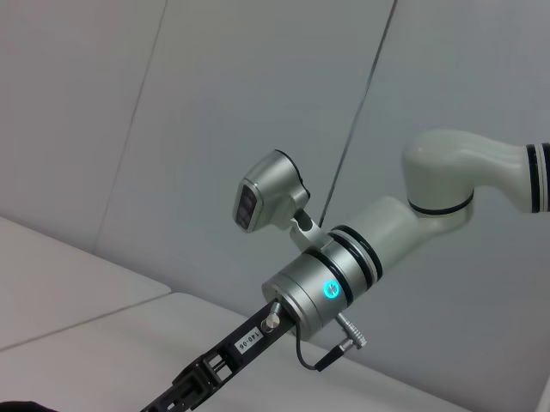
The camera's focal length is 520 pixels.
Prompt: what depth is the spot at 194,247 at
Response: 91.8 cm.

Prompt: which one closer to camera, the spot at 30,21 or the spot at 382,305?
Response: The spot at 382,305.

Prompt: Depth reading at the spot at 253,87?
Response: 88.8 cm.

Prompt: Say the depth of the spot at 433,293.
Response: 81.8 cm.

